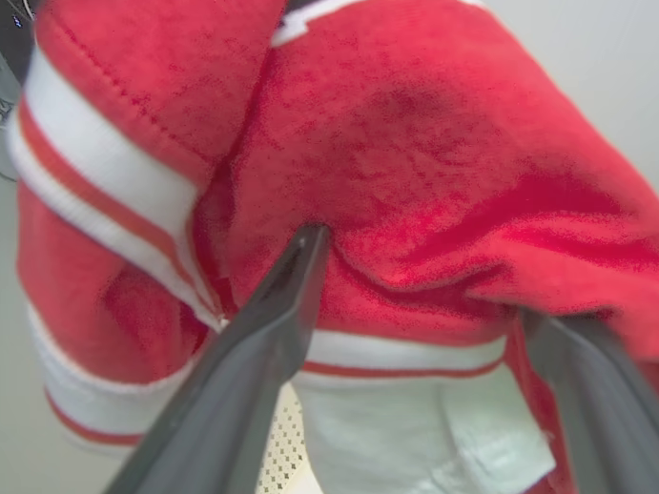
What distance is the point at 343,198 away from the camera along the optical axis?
9.4 centimetres

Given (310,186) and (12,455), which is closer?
(310,186)

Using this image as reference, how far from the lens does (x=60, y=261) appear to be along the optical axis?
3.57 inches

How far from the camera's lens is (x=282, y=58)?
8.2 cm

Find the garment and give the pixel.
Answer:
[407,144]

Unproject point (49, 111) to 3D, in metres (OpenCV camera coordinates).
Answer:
(-0.043, -0.021, 0.080)

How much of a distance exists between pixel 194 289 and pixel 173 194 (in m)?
0.026

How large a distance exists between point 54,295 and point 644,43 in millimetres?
600

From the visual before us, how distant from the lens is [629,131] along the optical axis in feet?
1.754

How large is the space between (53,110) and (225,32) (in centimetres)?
2.9

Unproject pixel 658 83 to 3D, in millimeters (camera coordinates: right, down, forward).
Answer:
(389, -196, 480)

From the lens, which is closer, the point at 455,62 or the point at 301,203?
the point at 455,62

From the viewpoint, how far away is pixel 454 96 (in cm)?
7.5

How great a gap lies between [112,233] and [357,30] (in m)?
0.054

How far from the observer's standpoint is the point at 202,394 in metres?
0.070

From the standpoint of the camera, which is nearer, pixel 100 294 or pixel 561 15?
pixel 100 294

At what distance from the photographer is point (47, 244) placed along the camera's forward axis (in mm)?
90

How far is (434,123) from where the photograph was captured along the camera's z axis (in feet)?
0.260
